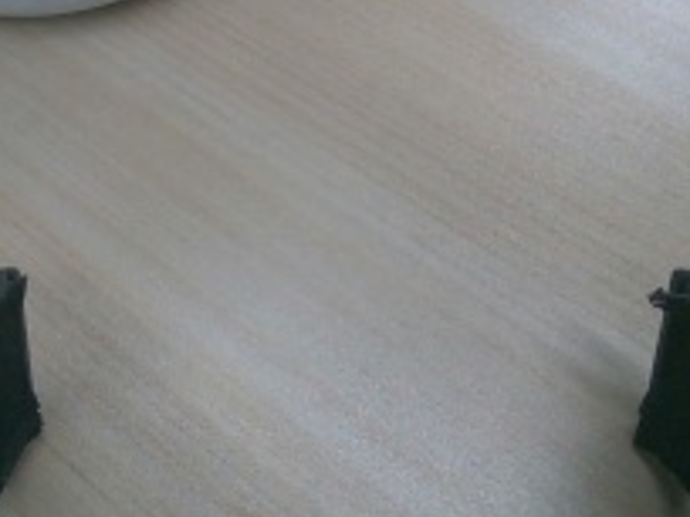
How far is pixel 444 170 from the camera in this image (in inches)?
4.94

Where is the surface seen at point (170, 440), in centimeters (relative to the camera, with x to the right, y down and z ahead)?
(-2.4, 2.5, 10.0)

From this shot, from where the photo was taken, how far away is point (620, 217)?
12.4 centimetres

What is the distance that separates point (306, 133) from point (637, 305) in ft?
0.195

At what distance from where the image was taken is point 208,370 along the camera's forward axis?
0.105 m

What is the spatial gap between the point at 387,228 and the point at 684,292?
47mm

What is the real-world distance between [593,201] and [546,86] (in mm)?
25

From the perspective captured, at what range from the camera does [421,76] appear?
135mm

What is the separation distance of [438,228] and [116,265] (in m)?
0.051

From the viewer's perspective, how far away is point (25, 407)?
9.0cm

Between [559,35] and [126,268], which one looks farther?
[559,35]

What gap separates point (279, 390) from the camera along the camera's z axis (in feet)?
0.343

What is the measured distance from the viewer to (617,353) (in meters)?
0.112

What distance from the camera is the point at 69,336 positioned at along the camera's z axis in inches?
4.15

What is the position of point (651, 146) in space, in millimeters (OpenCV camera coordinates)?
(52, -19, 131)

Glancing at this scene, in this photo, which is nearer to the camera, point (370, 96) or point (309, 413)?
point (309, 413)

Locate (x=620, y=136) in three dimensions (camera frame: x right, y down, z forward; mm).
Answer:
(47, -21, 132)

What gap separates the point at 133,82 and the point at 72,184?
0.077 feet

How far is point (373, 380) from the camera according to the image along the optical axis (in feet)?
0.350

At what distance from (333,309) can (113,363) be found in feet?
0.110
